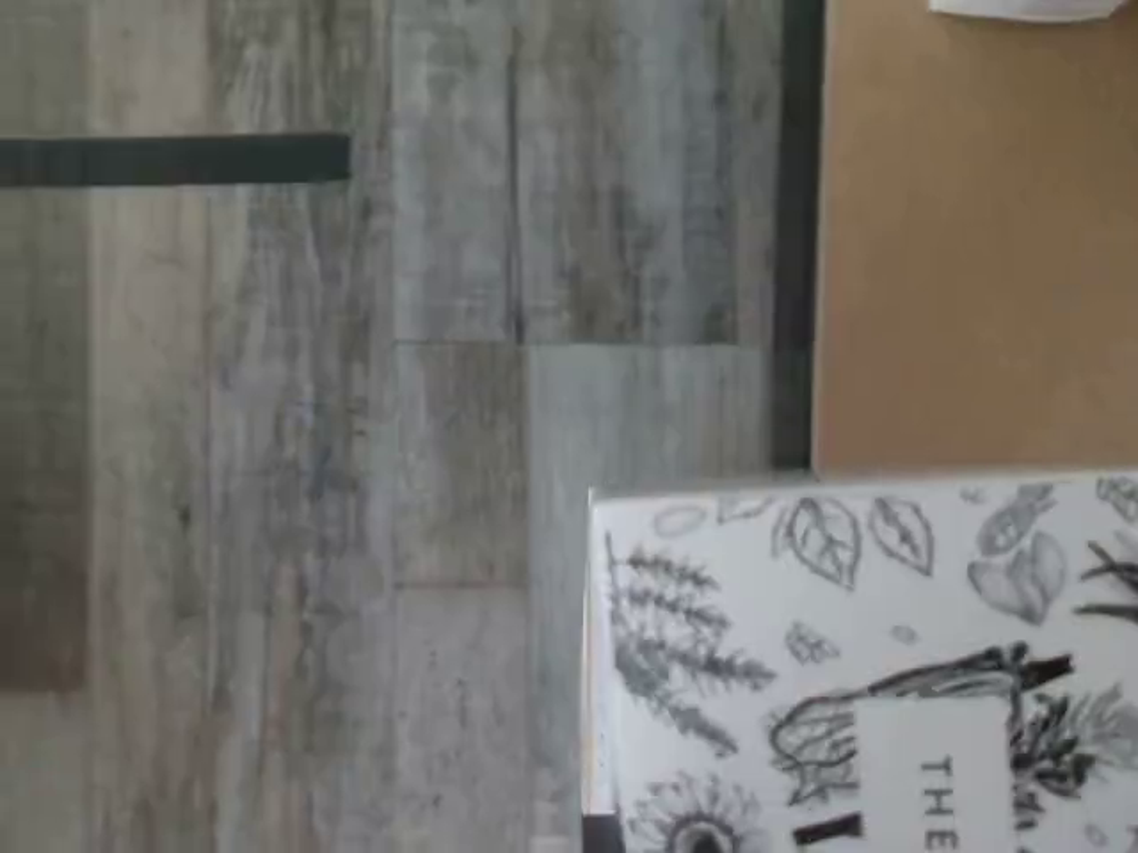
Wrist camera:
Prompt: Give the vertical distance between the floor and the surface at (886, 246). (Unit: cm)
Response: 7.5 cm

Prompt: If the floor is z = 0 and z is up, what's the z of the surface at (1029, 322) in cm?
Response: 7.5 cm

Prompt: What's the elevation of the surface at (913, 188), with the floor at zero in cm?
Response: 7.5 cm

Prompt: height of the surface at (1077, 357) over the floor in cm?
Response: 7.5 cm

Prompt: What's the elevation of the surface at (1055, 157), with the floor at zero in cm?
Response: 7.6 cm

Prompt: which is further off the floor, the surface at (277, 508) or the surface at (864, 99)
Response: The surface at (864, 99)

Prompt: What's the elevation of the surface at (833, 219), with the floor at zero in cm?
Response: 7.4 cm

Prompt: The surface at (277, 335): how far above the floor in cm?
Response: 0.0 cm

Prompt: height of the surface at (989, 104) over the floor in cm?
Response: 7.6 cm

